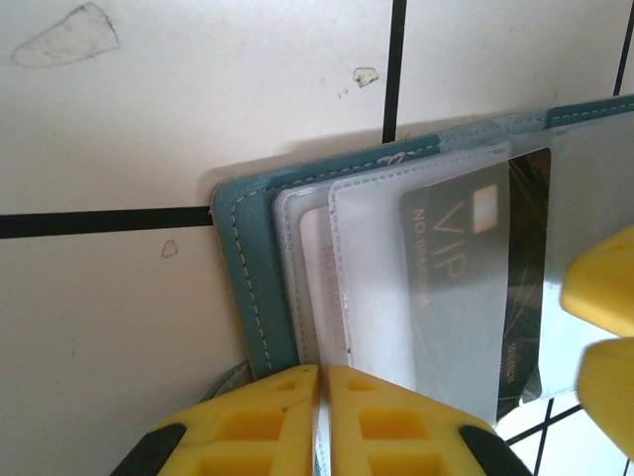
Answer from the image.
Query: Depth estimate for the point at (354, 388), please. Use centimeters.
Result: about 8 cm
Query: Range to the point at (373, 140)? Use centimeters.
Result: about 9 cm
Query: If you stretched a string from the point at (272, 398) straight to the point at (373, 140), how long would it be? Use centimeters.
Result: about 6 cm
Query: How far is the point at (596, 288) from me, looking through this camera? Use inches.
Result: about 4 in
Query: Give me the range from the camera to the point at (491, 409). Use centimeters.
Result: about 12 cm
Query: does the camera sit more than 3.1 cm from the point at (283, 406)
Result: yes
